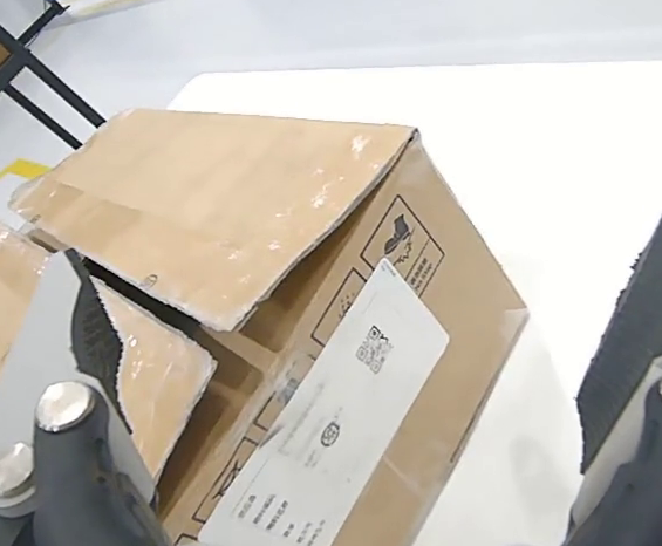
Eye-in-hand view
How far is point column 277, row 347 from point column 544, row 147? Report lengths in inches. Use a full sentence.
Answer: In the real scene, point column 277, row 347 and point column 544, row 147 are separated by 11.0 in, point to point.
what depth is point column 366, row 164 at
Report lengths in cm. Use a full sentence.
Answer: The camera sees point column 366, row 164 at a depth of 24.7 cm.
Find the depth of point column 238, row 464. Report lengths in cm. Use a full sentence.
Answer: The z-distance from the camera to point column 238, row 464 is 23.3 cm.
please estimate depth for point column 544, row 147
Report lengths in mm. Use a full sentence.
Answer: Point column 544, row 147 is at a depth of 410 mm.
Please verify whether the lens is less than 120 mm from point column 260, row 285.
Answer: no
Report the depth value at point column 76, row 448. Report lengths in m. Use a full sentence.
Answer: Along the camera's viewing axis, point column 76, row 448 is 0.082 m out.
